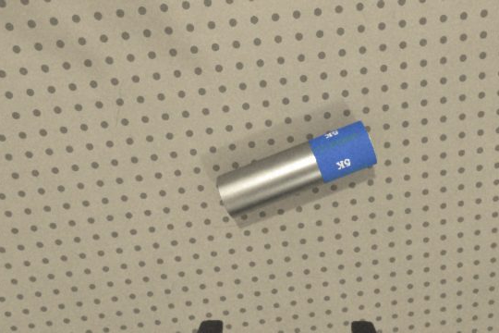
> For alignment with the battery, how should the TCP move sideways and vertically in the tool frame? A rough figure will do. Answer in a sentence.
0cm right and 1cm up should do it.
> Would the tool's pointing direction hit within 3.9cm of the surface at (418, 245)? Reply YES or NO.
NO.
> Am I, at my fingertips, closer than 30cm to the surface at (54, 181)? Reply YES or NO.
YES.
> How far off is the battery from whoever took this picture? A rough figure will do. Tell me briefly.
20cm, roughly.
